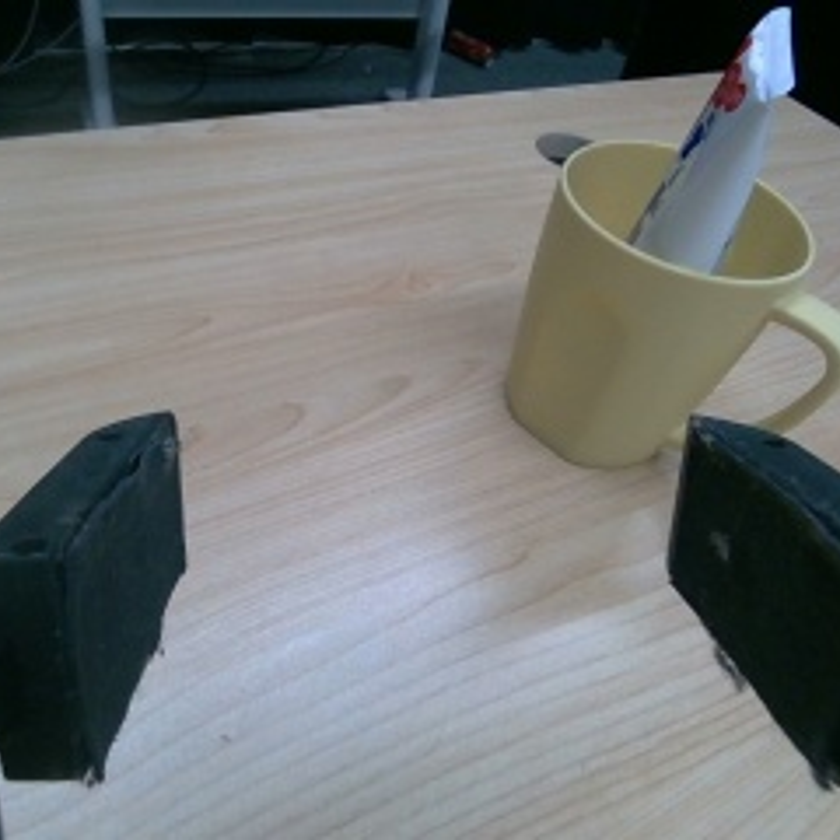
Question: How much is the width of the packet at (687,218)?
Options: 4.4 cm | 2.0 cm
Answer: 2.0 cm

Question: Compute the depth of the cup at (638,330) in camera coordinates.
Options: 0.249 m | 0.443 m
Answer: 0.249 m

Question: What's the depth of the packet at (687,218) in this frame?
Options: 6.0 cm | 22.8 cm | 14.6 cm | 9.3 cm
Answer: 22.8 cm

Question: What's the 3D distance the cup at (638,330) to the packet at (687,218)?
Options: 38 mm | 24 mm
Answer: 38 mm

